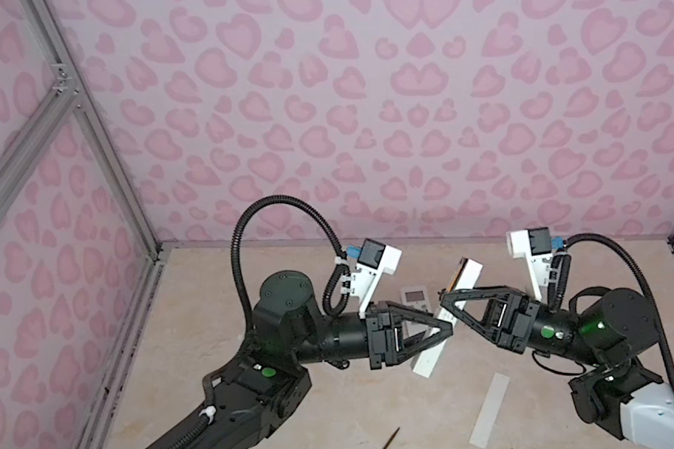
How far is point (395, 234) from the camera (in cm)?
125.3
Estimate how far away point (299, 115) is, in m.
1.029
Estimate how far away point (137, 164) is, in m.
1.094
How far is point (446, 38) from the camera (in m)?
0.931
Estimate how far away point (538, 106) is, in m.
1.021
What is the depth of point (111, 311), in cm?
112.0
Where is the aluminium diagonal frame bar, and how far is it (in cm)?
(7, 170), 77.5 cm
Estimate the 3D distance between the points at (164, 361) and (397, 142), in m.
0.611
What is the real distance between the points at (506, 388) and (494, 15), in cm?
63.2
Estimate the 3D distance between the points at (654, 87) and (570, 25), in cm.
20.5
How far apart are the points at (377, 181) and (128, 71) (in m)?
0.489
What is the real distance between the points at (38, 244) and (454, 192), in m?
0.768
